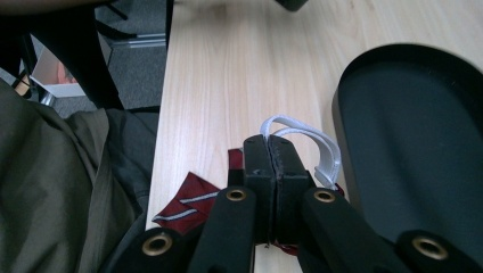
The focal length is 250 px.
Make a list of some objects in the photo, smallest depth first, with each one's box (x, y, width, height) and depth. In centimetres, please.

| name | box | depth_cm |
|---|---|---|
| dark red striped cloth | [153, 149, 144, 107] | 24.8 |
| black oval tray | [333, 44, 150, 221] | 26.5 |
| white box | [31, 35, 81, 63] | 108.3 |

